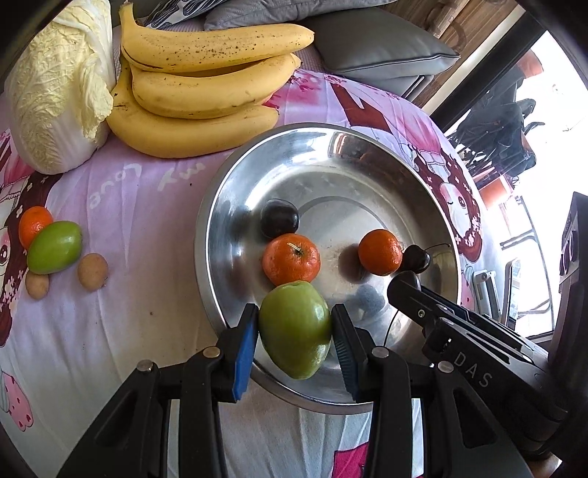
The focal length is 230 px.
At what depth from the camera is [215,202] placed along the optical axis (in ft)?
0.429

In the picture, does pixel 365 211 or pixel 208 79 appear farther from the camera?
pixel 365 211

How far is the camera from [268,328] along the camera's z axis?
0.108m

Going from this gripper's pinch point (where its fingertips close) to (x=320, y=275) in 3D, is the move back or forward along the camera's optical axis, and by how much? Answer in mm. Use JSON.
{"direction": "forward", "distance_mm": 40}

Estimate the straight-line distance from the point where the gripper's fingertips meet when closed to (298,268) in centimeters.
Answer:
2.6

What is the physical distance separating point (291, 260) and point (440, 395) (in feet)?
0.353

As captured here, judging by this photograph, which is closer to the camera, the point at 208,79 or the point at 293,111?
the point at 208,79

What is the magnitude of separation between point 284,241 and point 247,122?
123mm

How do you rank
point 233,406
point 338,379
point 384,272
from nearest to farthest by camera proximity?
point 233,406 → point 338,379 → point 384,272

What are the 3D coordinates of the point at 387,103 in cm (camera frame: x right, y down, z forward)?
(16.9, -26.6, 31.1)

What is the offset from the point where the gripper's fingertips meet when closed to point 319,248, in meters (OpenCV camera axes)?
(0.022, -0.038, 0.048)

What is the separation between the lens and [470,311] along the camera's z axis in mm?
122

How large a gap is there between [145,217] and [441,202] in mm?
329

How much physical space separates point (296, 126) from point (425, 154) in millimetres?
238

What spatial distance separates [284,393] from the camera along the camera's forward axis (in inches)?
4.20

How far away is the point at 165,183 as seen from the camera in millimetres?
156

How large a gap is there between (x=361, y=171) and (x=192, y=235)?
17.1cm

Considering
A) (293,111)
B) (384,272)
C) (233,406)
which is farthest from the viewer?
(293,111)

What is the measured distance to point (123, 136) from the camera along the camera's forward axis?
0.128 metres

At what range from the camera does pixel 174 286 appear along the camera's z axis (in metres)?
0.136

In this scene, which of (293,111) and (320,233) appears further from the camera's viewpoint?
(293,111)

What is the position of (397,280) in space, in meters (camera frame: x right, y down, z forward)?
(0.076, 0.020, 0.152)

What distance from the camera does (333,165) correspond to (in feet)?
0.675

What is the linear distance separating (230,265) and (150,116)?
0.143 meters

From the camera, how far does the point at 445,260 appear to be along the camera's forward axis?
0.193 m

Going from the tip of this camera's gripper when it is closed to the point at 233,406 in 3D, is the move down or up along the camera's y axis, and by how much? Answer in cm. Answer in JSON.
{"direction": "down", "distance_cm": 6.6}

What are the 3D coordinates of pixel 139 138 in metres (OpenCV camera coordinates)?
(-0.125, -0.093, 0.134)
